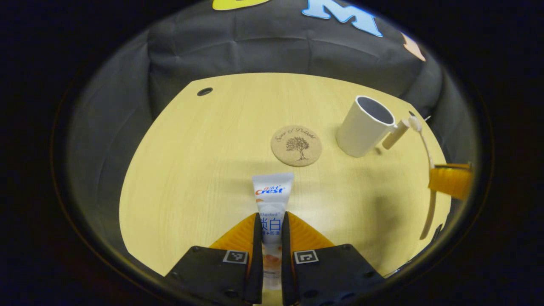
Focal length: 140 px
0.11 m: is the spot at pixel [363, 178] farther than that from the camera?
Options: No | Yes
Yes
Report the depth value at the spot at pixel [326, 163].
Options: 2.008 m | 0.964 m | 0.463 m | 0.222 m
0.222 m
Find the real distance, not the image one, between the spot at pixel [314, 68] and the spot at pixel [363, 178].
Options: 0.280 m | 0.593 m
0.593 m
